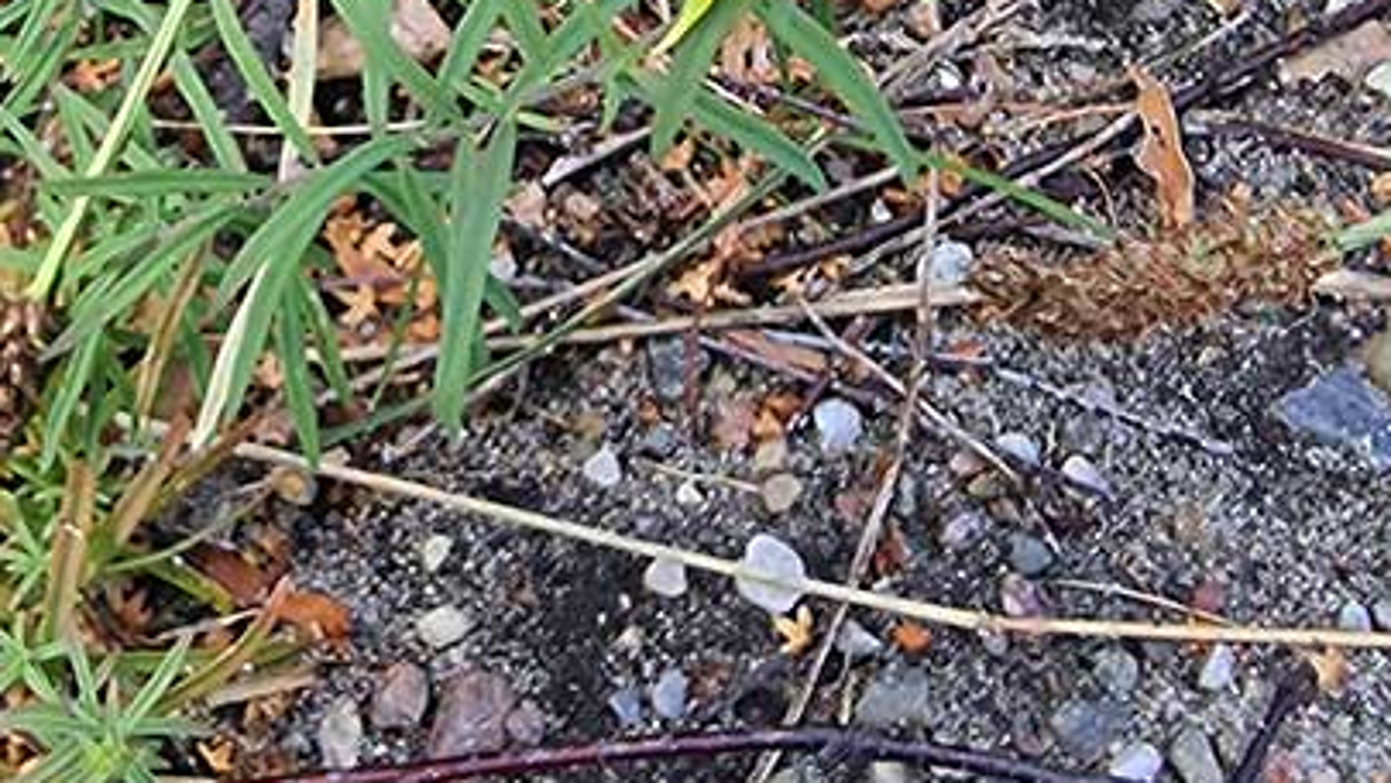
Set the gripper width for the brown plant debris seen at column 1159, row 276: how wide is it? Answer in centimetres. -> 1.2 centimeters.
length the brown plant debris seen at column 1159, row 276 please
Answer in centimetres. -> 4.5 centimeters.
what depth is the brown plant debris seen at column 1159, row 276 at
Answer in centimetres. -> 47.9 centimeters.
